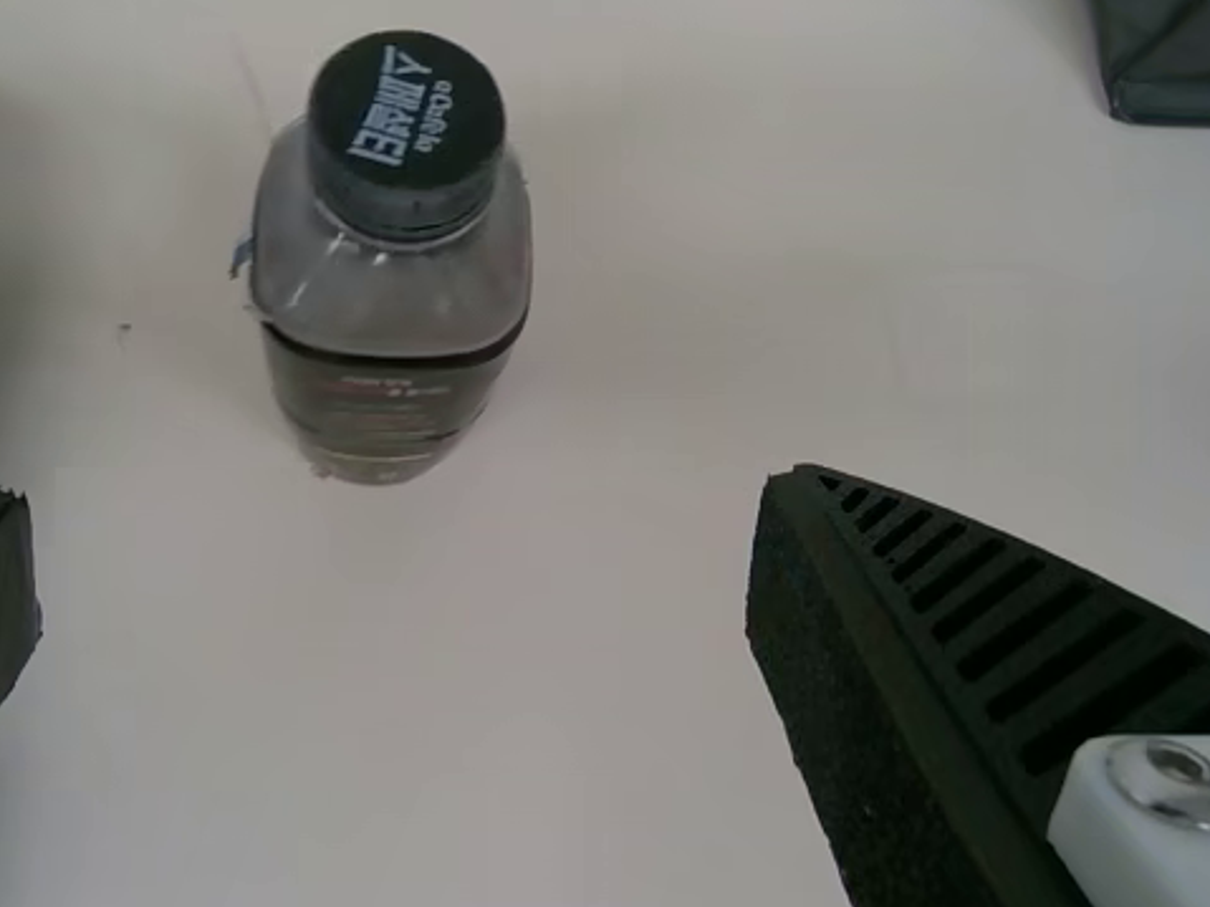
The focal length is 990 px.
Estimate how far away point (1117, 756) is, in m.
0.064
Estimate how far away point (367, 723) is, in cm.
30.9
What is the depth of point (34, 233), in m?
0.351
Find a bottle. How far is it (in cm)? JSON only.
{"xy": [390, 276], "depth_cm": 20.9}
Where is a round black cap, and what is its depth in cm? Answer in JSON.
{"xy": [405, 109], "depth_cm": 19.3}
